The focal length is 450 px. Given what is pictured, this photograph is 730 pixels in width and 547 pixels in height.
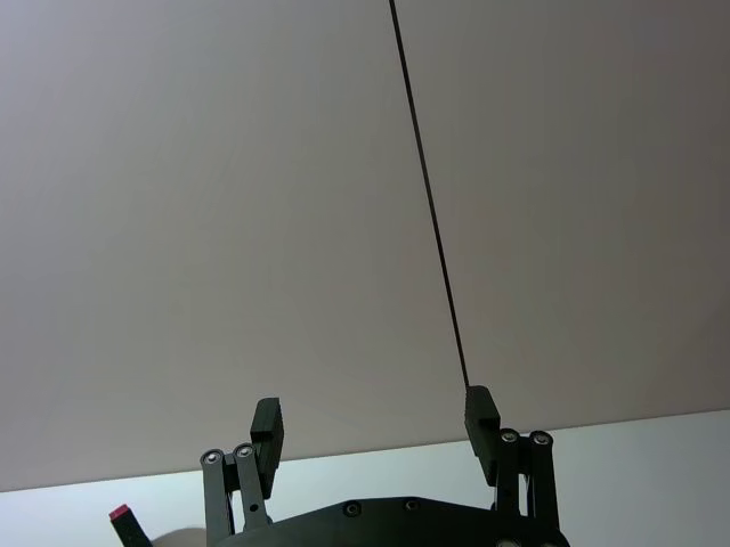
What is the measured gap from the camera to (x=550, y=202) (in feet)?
1.370

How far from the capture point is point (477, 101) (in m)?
0.399

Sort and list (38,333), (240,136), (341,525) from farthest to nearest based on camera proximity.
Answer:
(38,333) > (240,136) > (341,525)

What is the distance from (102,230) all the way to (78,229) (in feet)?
0.094

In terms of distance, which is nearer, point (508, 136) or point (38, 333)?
point (508, 136)

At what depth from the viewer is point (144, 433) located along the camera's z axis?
1.918 feet

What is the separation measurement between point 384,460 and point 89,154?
1.526 ft

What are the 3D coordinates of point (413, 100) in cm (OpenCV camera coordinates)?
(4.7, -15.8, 40.9)

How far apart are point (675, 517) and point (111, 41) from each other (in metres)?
0.657

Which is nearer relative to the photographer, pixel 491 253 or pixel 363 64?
pixel 363 64

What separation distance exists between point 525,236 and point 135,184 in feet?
1.318

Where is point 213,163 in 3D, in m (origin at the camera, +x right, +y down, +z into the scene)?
(-0.149, -0.112, 0.452)

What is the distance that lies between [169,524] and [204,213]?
358 millimetres

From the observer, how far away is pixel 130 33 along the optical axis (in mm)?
418

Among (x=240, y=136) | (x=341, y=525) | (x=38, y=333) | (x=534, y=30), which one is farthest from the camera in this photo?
(x=38, y=333)

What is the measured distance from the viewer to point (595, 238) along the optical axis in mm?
422

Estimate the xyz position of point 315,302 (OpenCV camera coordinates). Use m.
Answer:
(-0.051, 0.031, 0.487)

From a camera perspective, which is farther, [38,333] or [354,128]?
[38,333]

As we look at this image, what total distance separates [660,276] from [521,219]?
144mm

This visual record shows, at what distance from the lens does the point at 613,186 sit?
40.5 centimetres

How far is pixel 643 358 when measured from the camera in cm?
45.4

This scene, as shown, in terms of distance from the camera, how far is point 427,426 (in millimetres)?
518

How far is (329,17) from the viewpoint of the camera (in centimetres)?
39.4
